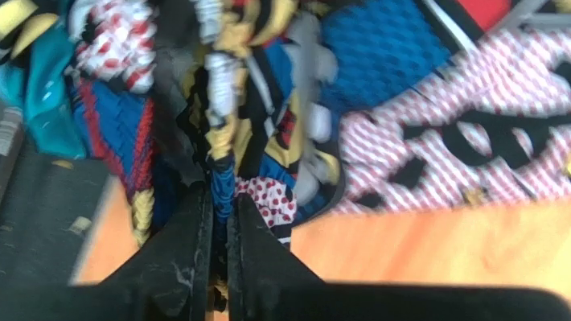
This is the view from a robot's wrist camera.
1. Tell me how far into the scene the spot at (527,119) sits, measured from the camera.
206 mm.
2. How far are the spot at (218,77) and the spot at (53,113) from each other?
44 mm.
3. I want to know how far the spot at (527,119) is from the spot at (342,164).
74 mm.
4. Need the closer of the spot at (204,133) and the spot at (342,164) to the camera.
The spot at (204,133).
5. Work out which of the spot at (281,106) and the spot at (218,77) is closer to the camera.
The spot at (218,77).
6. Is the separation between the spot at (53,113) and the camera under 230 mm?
Yes.
